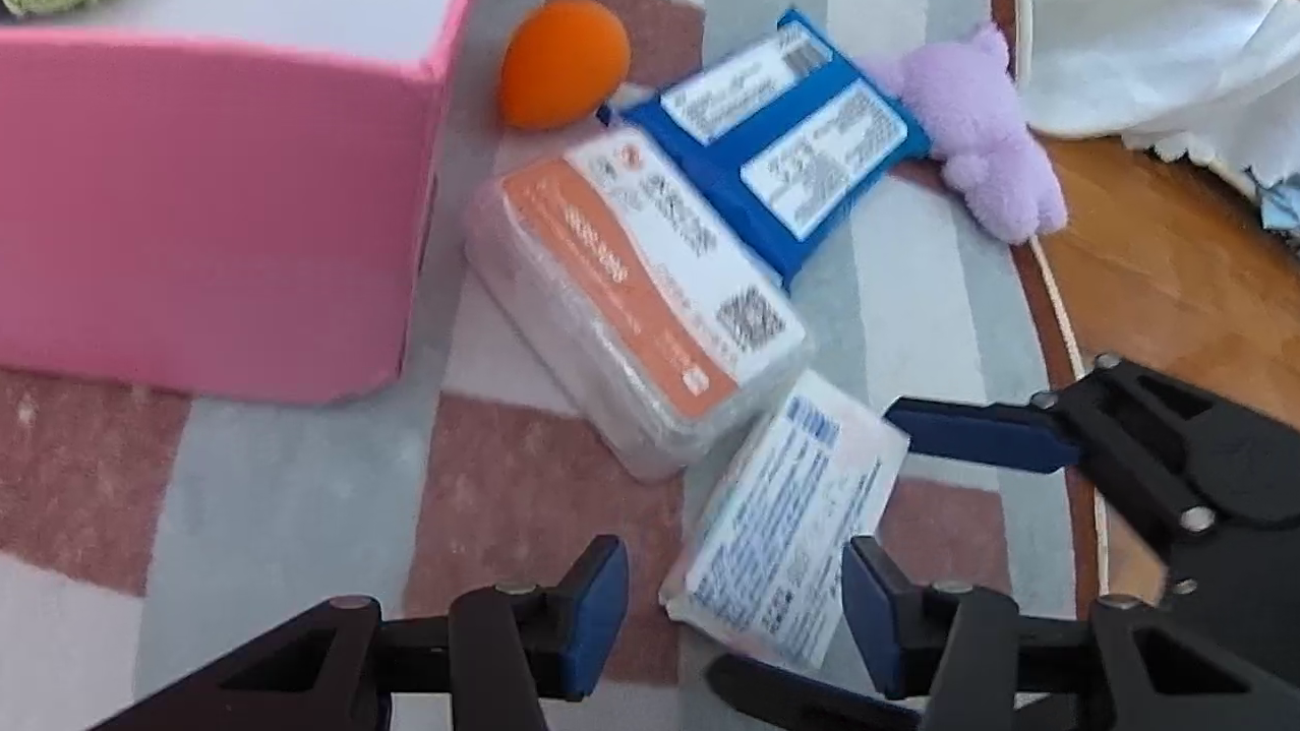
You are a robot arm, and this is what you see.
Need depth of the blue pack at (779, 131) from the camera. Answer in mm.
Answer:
257 mm.
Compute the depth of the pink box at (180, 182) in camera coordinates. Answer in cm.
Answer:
9.3 cm.
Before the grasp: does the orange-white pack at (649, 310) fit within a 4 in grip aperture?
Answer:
Yes.
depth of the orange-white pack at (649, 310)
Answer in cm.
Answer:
18.6 cm.
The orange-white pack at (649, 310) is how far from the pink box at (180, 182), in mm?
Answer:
115 mm.
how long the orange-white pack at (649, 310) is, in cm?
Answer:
8.7 cm.
